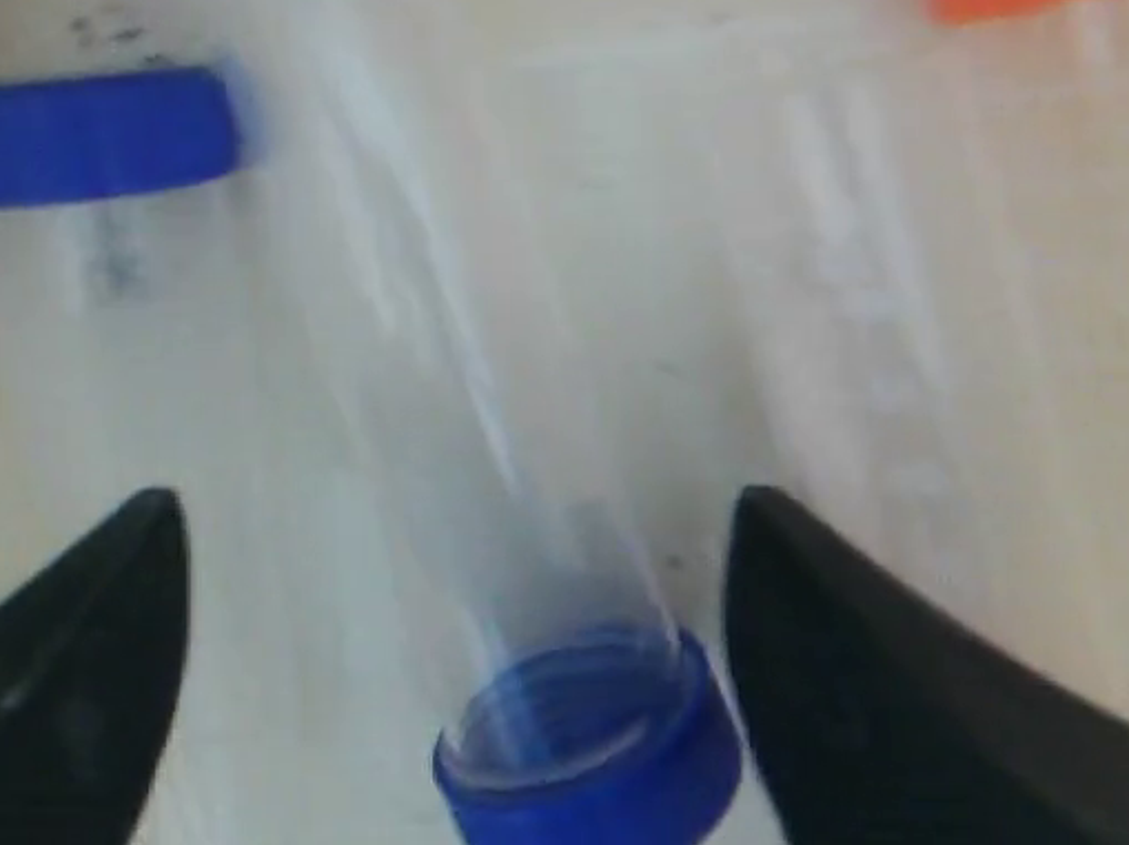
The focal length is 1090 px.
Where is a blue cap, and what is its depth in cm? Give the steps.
Location: (147, 131)
Opposite edges: (78, 79), (89, 200)
Span in pixels = sqrt((89 - 78)**2 + (200 - 79)**2) = 121 px
True span ~ 1.3 cm
Depth = focal length * true span / span in pixels = 1090 * 1.3 / 121 = 11.7 cm
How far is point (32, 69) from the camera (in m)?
0.13
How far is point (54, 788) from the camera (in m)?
0.08
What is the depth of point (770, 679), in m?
0.11
